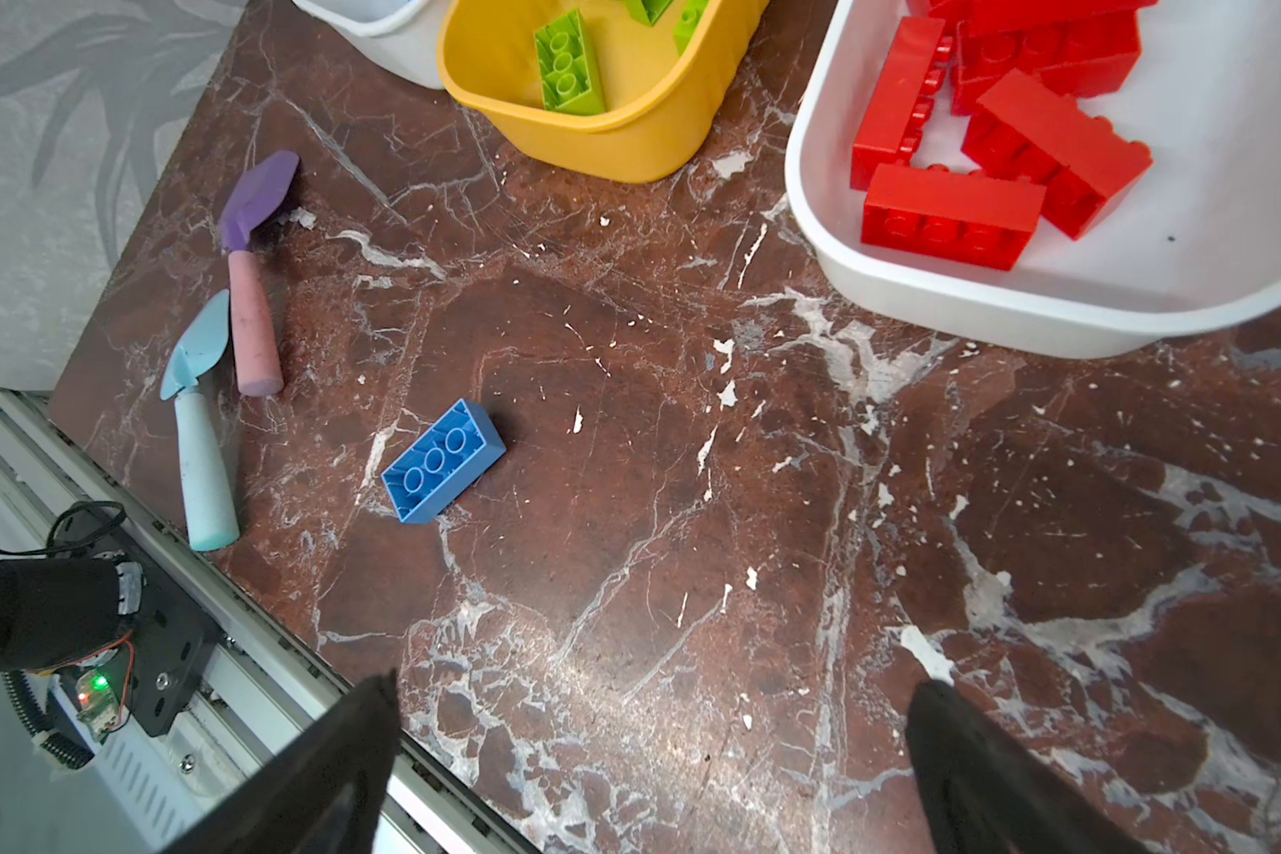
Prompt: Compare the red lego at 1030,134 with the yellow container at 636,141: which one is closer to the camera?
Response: the red lego

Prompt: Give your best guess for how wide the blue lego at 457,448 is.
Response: about 4.0 centimetres

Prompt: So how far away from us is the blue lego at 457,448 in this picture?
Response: about 28.8 centimetres

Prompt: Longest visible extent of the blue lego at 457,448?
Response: about 7.1 centimetres

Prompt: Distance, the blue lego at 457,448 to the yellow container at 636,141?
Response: about 17.9 centimetres

